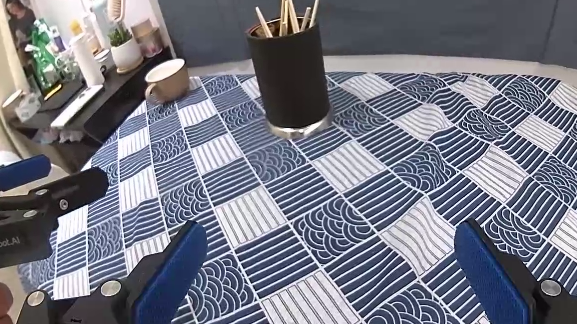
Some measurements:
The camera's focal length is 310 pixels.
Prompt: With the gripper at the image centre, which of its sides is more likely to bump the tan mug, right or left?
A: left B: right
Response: A

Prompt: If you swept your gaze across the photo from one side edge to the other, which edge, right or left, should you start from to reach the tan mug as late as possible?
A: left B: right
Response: B

